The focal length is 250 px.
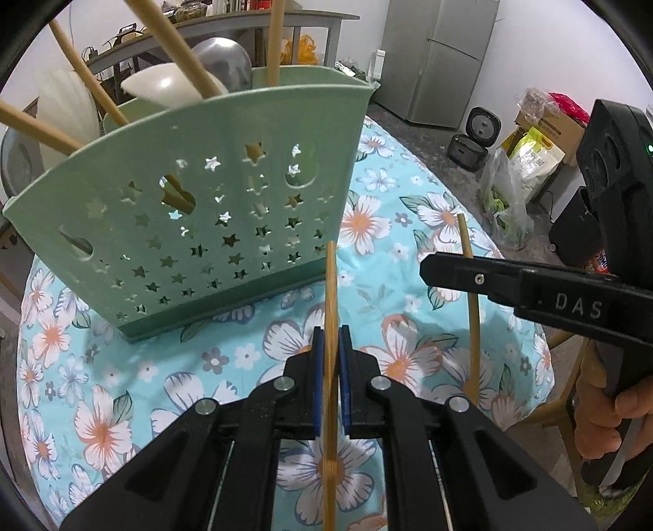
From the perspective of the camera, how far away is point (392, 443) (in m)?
0.055

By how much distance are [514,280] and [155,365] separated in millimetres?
213

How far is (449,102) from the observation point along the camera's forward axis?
149.0cm

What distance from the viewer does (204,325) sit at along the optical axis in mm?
161

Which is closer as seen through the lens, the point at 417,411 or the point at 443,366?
the point at 417,411

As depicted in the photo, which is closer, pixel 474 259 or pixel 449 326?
pixel 474 259

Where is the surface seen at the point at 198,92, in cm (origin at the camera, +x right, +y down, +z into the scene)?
(-4.7, -6.7, 6.5)

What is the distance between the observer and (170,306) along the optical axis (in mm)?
144

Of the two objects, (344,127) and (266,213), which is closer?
(344,127)

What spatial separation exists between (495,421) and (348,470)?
12.6 cm

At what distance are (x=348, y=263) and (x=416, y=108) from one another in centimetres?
190.7

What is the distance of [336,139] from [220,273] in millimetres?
101

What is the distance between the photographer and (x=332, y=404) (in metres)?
0.106

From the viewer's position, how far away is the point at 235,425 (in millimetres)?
63

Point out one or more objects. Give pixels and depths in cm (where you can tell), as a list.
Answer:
- wooden chopstick (330,286)
- fridge (441,61)
- green utensil holder (212,228): 11.4 cm
- shelf (229,24)
- rice cooker (473,138): 131.9 cm

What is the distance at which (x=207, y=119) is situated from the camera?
6.9 centimetres

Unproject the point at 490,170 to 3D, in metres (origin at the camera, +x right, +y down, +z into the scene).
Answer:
(0.799, -0.509, 0.956)

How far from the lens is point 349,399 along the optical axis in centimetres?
7.5
